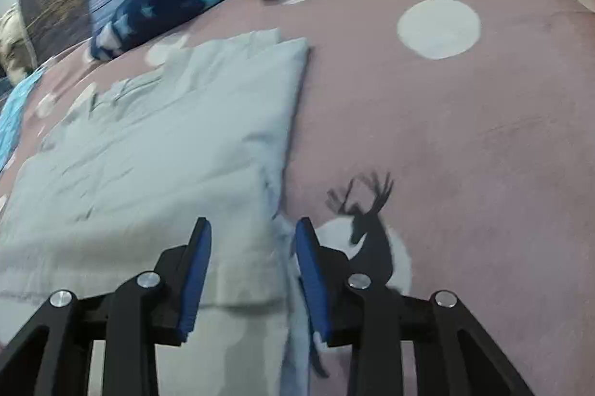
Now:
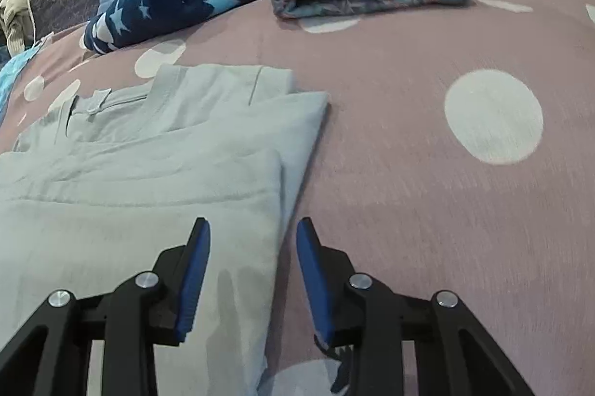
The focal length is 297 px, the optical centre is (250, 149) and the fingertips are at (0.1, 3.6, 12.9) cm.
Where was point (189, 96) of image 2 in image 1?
[199, 67]
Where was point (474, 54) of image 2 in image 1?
out of view
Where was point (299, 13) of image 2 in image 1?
out of view
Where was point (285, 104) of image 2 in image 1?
[276, 50]
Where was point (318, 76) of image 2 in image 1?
[299, 31]
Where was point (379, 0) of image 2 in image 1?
out of view
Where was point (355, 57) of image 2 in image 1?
[326, 13]
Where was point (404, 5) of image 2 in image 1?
out of view
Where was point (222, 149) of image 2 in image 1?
[232, 93]
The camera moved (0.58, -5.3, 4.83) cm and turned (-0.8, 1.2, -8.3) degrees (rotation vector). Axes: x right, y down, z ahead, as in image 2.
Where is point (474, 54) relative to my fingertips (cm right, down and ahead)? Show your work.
Same point in image 1: out of view, so can't triangulate
Estimated depth ≈ 16.3 cm
Right of the camera ≈ 16.4 cm
Down from the camera ≈ -7.0 cm
Offset = (right, down, depth) - fingertips = (16.4, -7.0, 16.3) - (0.1, 3.6, 12.9) = (16.3, -10.6, 3.4) cm
Between the fingers? no
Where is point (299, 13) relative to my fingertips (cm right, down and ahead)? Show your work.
Same point in image 1: out of view, so can't triangulate
Estimated depth ≈ 26.5 cm
Right of the camera ≈ 4.8 cm
Down from the camera ≈ -13.3 cm
Offset = (right, down, depth) - fingertips = (4.8, -13.3, 26.5) - (0.1, 3.6, 12.9) = (4.7, -16.9, 13.6) cm
Between the fingers? no
